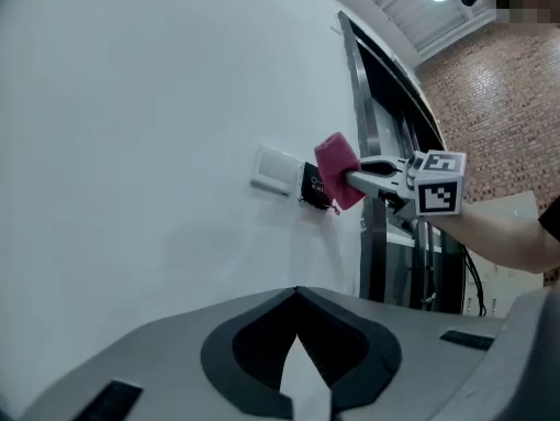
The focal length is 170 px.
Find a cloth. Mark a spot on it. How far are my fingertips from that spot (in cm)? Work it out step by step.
Where the fingertips would meet: at (309, 273), depth ~ 11.0 cm
Cloth: at (336, 173), depth ~ 27.7 cm
Ahead = object depth - fingertip depth = 27.7 - 11.0 = 16.7 cm
Right of the fingertips ~ 5.8 cm
Down from the fingertips ~ -9.4 cm
Distance = sqrt(ahead**2 + right**2 + down**2) = sqrt(16.7**2 + 5.8**2 + (-9.4)**2) = 20.0 cm
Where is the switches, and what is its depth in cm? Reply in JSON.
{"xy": [272, 173], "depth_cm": 30.8}
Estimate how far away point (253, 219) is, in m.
0.28
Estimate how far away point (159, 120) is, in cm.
21.9
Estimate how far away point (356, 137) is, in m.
0.52
